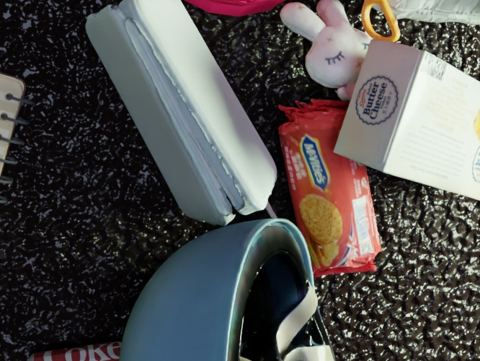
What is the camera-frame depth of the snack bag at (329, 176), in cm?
63.1
